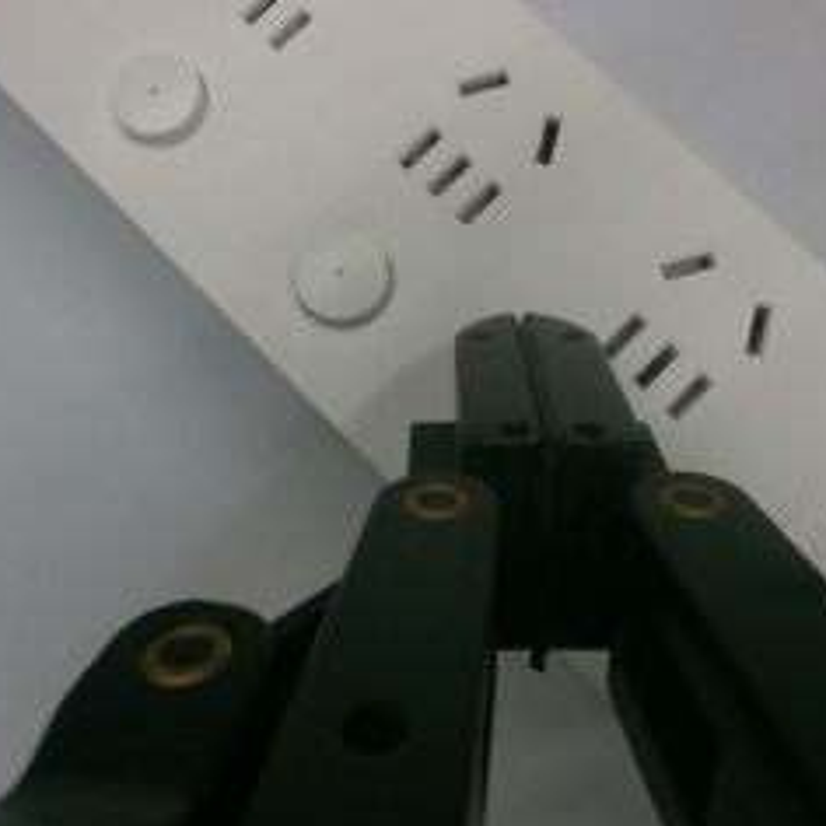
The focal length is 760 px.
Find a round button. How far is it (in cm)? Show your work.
Pixel: (341, 278)
Endpoints: (297, 298), (390, 267)
Apparent span = √((390 − 297)² + (298 − 267)²) = 98 px
Real span ≈ 1.4 cm
Distance from the camera = focal length × real span / apparent span = 760 × 1.4 / 98 = 10.9 cm
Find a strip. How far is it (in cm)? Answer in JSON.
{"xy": [463, 211], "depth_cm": 11.6}
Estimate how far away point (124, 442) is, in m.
0.144
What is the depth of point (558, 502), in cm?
8.3
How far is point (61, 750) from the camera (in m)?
0.052
